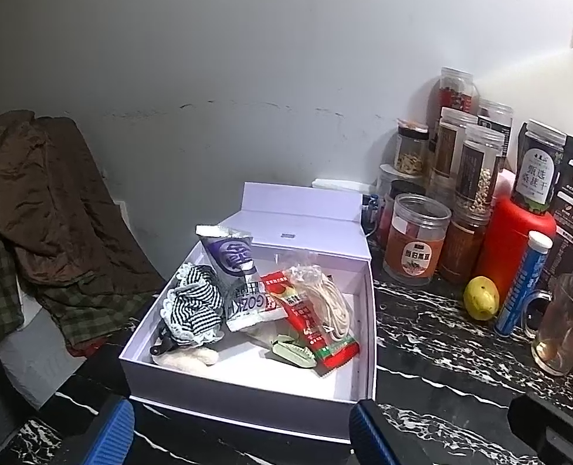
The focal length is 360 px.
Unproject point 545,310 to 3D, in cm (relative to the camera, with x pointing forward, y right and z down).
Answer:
(38.9, 35.7, 8.1)

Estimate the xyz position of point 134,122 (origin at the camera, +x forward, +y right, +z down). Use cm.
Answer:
(82.8, -36.9, -29.5)

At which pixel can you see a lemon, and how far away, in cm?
(481, 297), 41.9 cm

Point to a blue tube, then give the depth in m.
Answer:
(521,285), 0.379 m

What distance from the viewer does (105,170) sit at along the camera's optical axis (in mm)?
928

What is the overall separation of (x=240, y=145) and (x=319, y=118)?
0.18m

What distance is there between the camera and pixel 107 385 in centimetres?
30.7

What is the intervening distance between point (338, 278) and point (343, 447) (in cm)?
22.6

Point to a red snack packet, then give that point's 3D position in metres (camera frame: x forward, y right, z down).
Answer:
(310,326), at (0.363, 0.026, 0.096)

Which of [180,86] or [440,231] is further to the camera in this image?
[180,86]

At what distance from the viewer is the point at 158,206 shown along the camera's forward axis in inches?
36.28

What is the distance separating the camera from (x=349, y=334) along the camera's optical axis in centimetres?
37.3

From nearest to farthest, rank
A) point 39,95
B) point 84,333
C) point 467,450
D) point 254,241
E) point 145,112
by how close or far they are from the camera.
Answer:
point 467,450
point 254,241
point 84,333
point 145,112
point 39,95

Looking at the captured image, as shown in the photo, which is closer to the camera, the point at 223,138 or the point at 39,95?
the point at 223,138

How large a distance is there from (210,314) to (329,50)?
538mm

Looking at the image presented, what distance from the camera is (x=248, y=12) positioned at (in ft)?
2.06

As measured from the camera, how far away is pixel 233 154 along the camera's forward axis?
2.580ft

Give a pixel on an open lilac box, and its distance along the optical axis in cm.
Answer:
[240, 396], 26.8 cm

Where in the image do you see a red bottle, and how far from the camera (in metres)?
(512, 244), 0.416 metres

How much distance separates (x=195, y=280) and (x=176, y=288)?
0.084ft

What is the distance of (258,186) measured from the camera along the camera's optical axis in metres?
0.68

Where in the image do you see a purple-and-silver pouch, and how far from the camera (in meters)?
[234,267], 0.348 meters

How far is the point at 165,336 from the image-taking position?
1.024 ft
